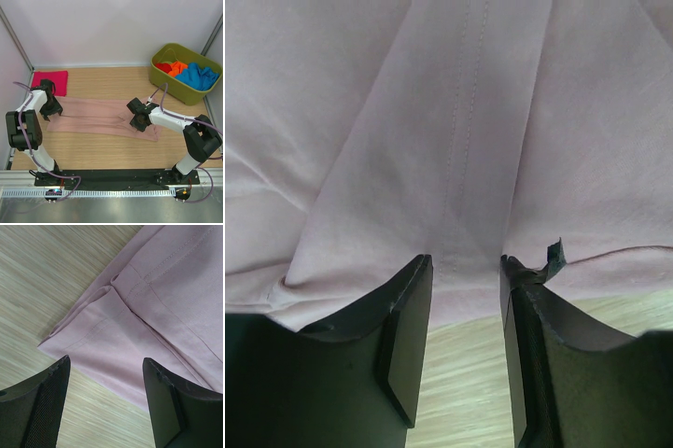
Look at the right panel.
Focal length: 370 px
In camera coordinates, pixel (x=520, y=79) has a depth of 131 mm.
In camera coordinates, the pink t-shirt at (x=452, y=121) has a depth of 144 mm.
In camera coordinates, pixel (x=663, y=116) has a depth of 124 mm.
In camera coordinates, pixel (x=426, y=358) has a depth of 231 mm.
